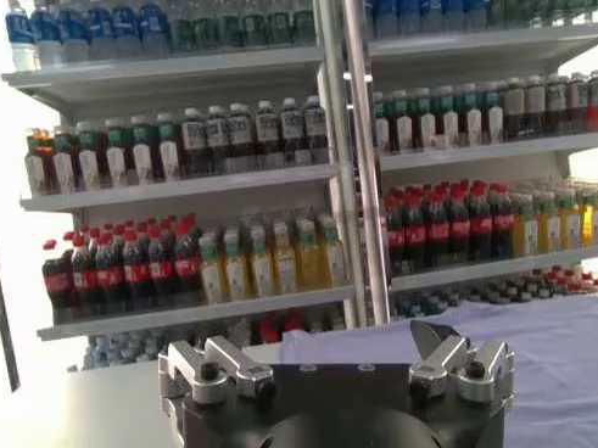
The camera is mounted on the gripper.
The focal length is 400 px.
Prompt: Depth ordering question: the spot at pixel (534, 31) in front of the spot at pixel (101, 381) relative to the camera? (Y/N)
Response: N.

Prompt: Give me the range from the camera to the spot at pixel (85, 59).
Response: ~1139 mm.

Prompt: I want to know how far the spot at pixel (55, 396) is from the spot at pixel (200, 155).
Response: ~745 mm.

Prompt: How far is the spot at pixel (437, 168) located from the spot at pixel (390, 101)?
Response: ~430 mm.

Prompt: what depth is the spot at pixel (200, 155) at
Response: ~1150 mm.

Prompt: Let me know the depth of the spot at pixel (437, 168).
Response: ~1513 mm.

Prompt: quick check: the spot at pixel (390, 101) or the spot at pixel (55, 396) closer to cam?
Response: The spot at pixel (55, 396).

